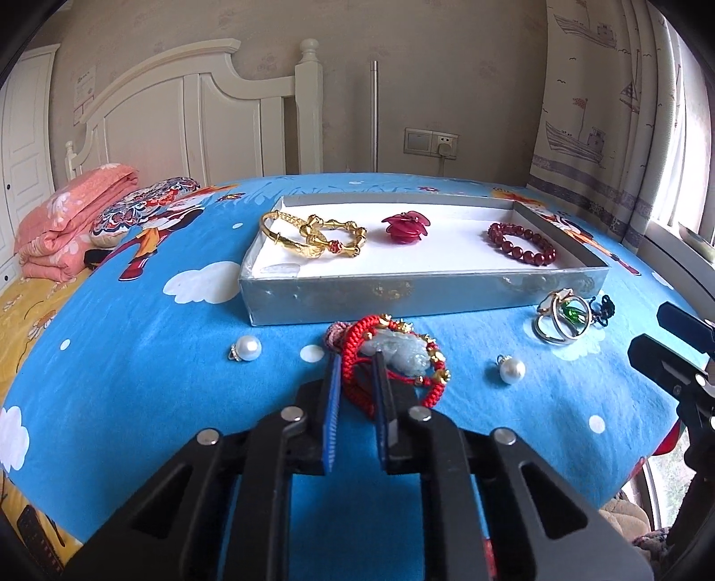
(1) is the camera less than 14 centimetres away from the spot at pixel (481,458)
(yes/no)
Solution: Yes.
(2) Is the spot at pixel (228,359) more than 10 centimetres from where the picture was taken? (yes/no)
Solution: Yes.
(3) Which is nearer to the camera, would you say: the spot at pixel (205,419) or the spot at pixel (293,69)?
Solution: spot at pixel (205,419)
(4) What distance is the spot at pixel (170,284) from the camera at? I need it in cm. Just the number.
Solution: 19.2
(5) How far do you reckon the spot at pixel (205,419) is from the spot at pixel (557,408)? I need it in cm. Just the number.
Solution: 17.2
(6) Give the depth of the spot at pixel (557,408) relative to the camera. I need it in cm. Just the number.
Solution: 10.5
